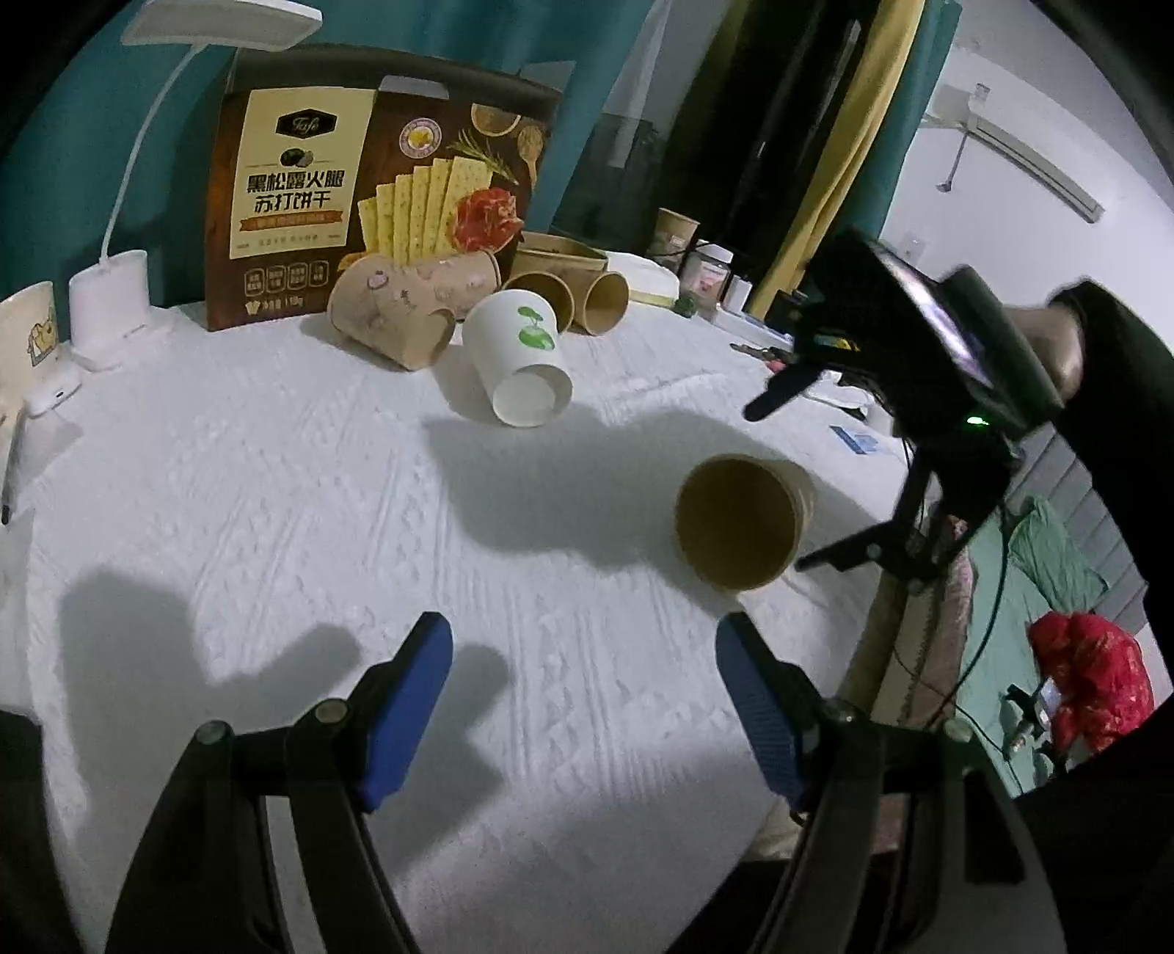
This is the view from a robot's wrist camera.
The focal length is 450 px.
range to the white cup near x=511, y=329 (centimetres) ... 27.9
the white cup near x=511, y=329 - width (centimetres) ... 5.7
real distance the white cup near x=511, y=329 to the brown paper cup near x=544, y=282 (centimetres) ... 13.4
